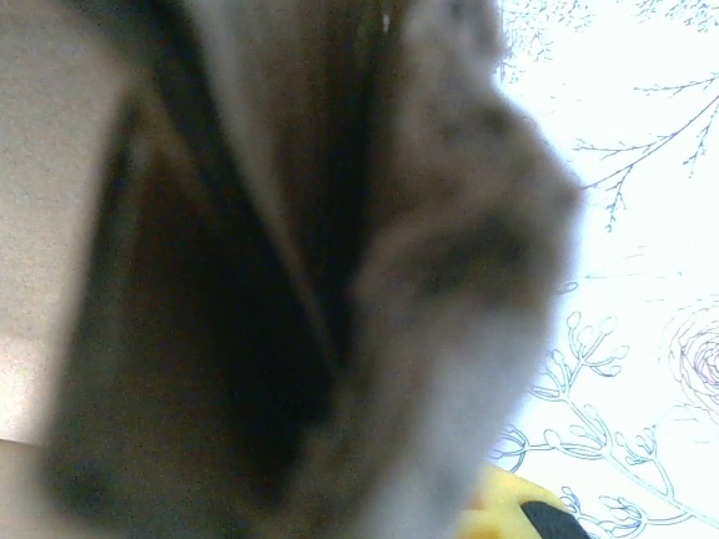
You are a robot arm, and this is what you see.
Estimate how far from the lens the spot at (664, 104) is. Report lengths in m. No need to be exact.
0.15 meters
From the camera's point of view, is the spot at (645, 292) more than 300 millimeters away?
no
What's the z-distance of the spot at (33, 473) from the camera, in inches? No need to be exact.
7 inches
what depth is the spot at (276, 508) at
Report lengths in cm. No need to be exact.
7 centimeters
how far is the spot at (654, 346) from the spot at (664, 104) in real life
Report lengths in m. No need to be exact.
0.07 meters
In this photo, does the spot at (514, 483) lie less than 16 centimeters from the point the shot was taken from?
yes
